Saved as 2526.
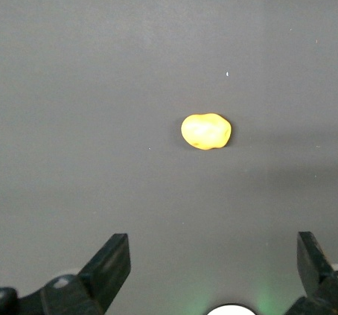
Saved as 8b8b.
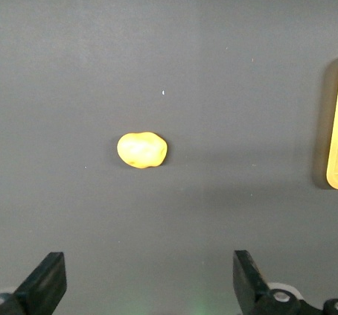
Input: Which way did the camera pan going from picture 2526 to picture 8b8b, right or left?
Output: right
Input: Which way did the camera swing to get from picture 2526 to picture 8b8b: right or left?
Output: right
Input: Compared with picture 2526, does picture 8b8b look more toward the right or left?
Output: right
